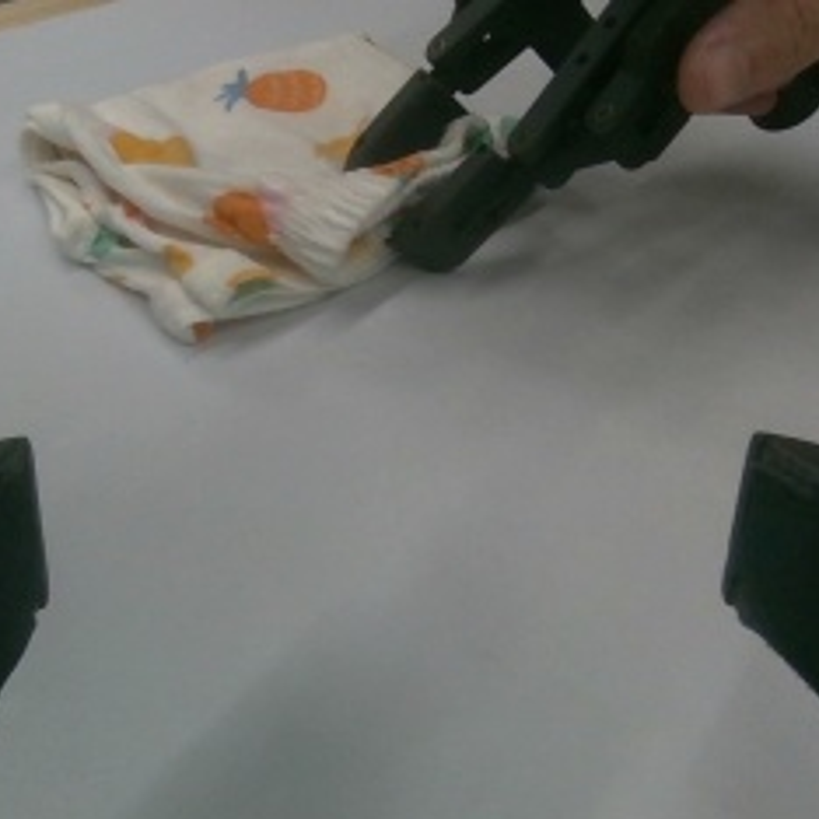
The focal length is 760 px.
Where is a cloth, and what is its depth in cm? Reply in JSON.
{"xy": [208, 204], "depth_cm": 21.6}
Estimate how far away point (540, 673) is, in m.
0.15
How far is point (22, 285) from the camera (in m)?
0.23
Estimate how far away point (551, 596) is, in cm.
15.8
